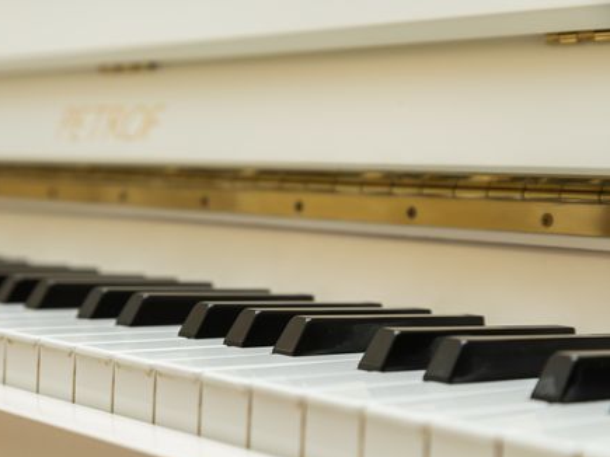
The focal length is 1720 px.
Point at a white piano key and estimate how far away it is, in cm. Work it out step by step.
Position in the image: (191, 382)
Endpoints: (156, 401), (355, 356)
Apparent span = sqrt((355 - 156)**2 + (401 - 356)**2) = 204 px
Physical span ~ 7.5 cm
Distance from the camera = focal length * physical span / apparent span = 1720 * 7.5 / 204 = 63.2 cm
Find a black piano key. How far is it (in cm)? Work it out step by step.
Position in the image: (348, 331)
Endpoints: (275, 345), (480, 317)
Apparent span = sqrt((480 - 275)**2 + (345 - 317)**2) = 207 px
Physical span ~ 8.2 cm
Distance from the camera = focal length * physical span / apparent span = 1720 * 8.2 / 207 = 68.1 cm
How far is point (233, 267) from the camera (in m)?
0.917
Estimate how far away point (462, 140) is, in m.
0.768
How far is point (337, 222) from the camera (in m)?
0.850
